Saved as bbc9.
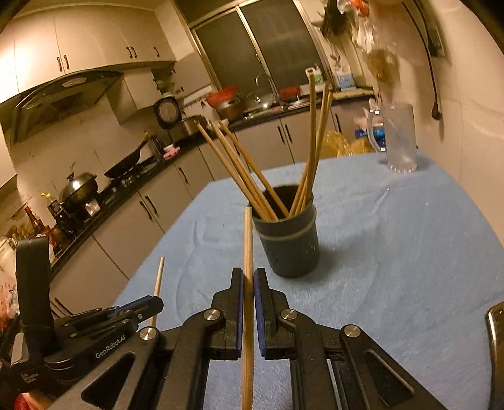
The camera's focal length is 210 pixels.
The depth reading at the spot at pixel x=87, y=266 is 70 cm.
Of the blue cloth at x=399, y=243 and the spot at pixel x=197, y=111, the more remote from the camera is the spot at pixel x=197, y=111.
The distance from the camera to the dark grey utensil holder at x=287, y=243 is 23 cm.
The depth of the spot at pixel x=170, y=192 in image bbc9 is 131 cm.
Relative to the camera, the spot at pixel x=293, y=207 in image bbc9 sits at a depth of 25 cm.
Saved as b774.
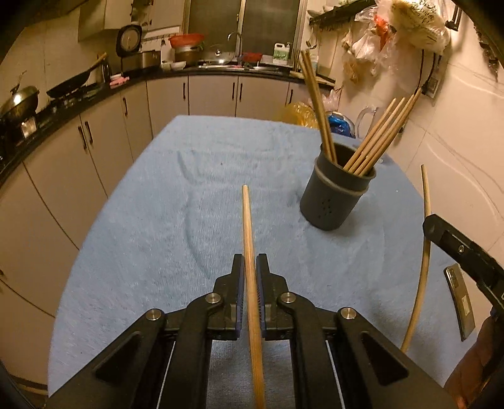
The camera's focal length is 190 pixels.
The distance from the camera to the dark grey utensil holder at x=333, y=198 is 22 cm.
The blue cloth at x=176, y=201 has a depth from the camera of 27 cm.
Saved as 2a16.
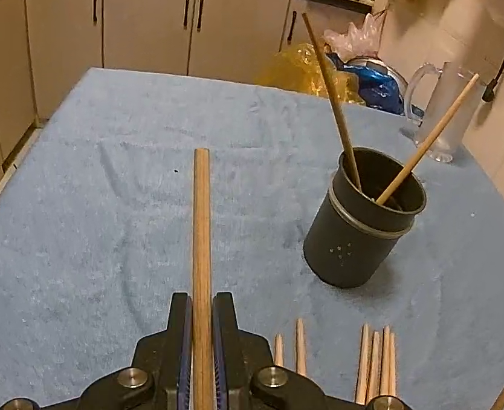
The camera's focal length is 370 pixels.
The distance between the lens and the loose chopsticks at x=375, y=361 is 27 cm.
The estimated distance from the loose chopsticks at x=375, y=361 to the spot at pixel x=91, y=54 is 155 cm.
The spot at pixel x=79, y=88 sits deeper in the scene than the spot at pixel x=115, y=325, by 25 cm.
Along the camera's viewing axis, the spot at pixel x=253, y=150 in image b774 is 40 cm out.
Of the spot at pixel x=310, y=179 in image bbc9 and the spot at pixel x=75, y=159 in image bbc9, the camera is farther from the spot at pixel x=75, y=159 in image bbc9.
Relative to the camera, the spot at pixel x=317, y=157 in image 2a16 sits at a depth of 48 cm.
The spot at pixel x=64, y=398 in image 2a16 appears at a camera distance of 20 cm.
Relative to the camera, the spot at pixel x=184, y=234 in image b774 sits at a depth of 23 cm.
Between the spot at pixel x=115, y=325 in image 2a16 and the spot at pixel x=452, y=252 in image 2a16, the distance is 38 cm.
